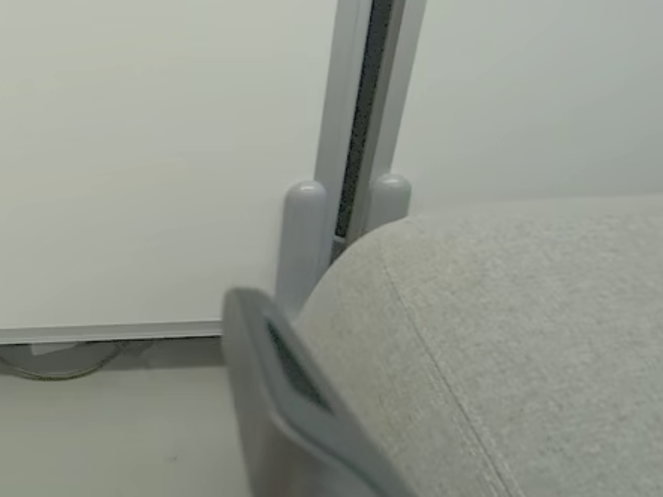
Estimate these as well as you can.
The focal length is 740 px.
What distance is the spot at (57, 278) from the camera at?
70.9 cm
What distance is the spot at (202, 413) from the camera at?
78.8 cm
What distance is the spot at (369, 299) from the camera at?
42.7 cm
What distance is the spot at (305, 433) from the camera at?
7.8 cm
